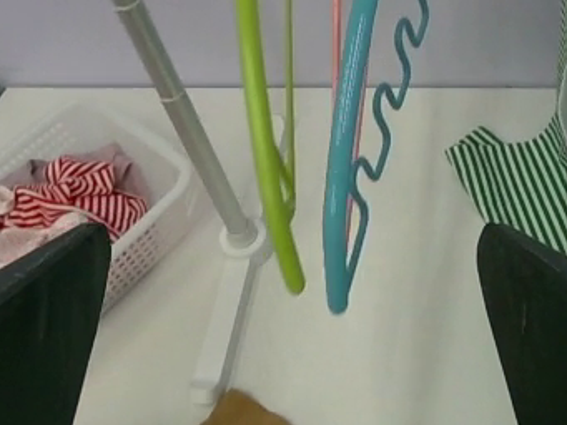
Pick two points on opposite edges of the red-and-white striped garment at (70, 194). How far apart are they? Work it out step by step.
Actual size ≈ 14.8 cm
Endpoints: (14, 188), (144, 203)
Size in the image = √((144 − 14)² + (203 − 188)²) = 131 px
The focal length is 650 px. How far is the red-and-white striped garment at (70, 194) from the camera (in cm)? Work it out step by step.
Depth = focal length × actual size / size in the image = 650 × 14.8 / 131 = 73.4 cm
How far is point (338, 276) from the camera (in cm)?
30.0
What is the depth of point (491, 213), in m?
0.694
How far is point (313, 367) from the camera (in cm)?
63.2
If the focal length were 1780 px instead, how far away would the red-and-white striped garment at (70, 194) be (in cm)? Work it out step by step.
Depth = focal length × actual size / size in the image = 1780 × 14.8 / 131 = 201.1 cm
